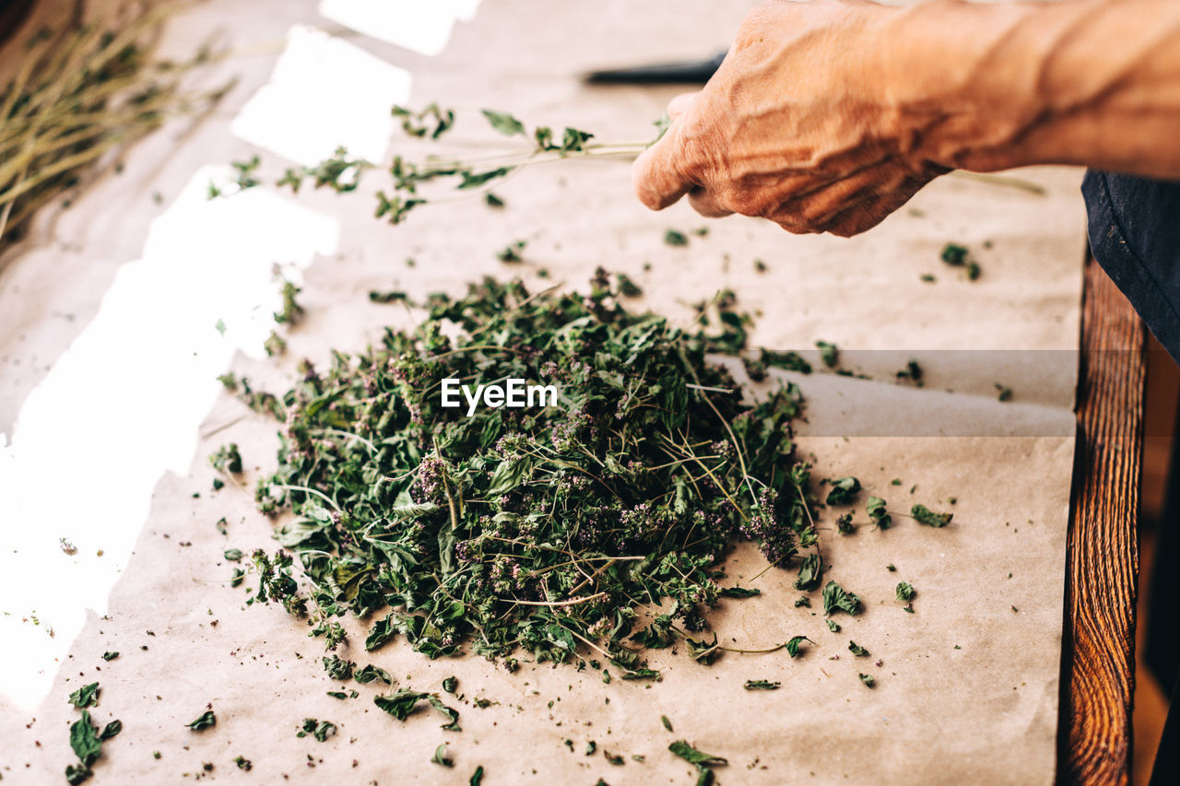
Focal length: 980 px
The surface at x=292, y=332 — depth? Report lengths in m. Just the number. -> 0.598
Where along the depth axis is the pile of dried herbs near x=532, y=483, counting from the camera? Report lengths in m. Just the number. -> 0.448
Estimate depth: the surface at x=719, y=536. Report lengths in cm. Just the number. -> 46.9
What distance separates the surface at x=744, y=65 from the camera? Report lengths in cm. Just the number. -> 39.2
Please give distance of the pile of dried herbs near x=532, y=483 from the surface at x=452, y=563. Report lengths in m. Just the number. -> 0.053
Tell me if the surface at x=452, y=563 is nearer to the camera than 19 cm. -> no
